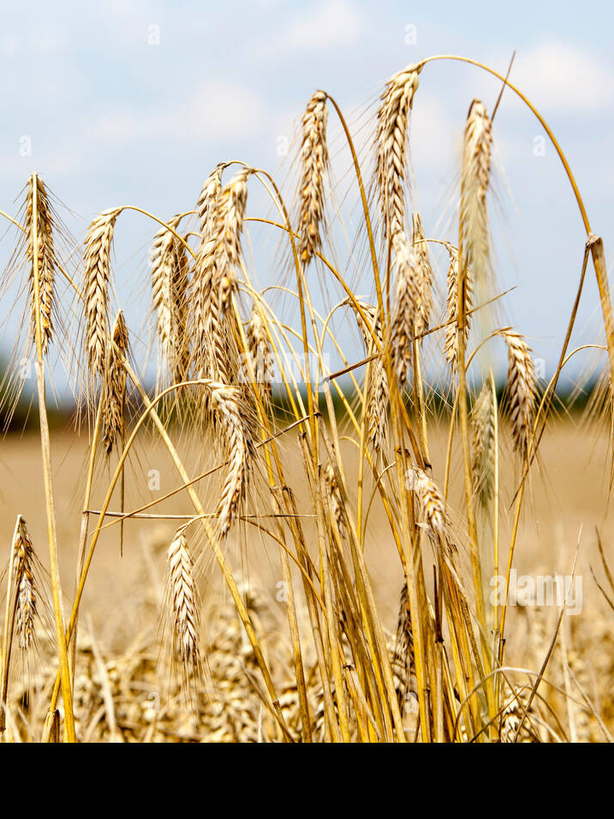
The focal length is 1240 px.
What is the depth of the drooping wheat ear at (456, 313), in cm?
85.3
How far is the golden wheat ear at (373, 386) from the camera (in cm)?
80.7
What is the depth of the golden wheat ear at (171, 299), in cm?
83.1
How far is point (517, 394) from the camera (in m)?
0.824
